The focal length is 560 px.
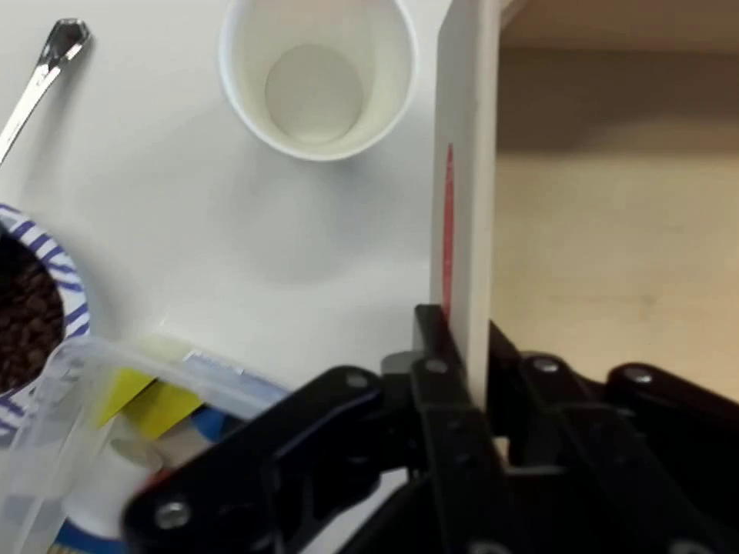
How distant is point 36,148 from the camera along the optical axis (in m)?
0.340

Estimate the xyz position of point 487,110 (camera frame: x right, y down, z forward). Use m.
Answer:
(0.025, -0.036, 0.122)

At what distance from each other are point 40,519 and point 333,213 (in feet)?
0.861

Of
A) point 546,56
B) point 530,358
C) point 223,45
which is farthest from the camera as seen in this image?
point 223,45

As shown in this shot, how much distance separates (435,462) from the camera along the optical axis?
8.9cm

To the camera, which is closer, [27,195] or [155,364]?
[155,364]

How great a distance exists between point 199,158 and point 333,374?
0.268 metres

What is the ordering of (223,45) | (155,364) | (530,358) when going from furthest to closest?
(155,364)
(223,45)
(530,358)

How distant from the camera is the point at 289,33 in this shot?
317 millimetres

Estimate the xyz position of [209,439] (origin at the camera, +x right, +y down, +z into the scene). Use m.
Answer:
(-0.103, 0.105, 0.358)

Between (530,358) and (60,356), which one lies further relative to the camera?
(60,356)

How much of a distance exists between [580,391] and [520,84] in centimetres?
11.0

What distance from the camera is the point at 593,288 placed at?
0.625 feet

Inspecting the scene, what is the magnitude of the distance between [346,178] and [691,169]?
0.214 meters

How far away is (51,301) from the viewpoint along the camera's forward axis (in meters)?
0.344

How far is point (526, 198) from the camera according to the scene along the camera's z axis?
0.187m

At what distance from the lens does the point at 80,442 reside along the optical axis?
1.106 feet

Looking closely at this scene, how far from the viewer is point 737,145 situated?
0.628ft

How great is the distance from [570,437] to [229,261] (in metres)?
0.299

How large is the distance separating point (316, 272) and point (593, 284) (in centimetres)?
21.3

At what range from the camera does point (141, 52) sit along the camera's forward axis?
1.112 ft

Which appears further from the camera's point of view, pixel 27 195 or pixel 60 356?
pixel 27 195

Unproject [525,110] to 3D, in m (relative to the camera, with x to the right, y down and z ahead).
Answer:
(0.050, -0.054, 0.185)
